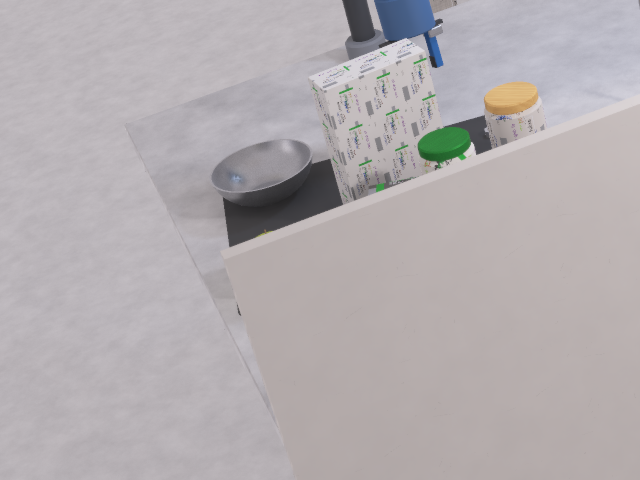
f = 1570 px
* **d_depth(the surface at 170,88, the bowl at 262,172):** 2.66 m
* **depth at the box at 376,116:** 2.15 m
* **the surface at 408,23 depth value:** 2.28 m
* **the surface at 116,217 camera depth:** 4.36 m
* **the bowl at 262,172 / the surface at 230,183 distance:** 0.06 m
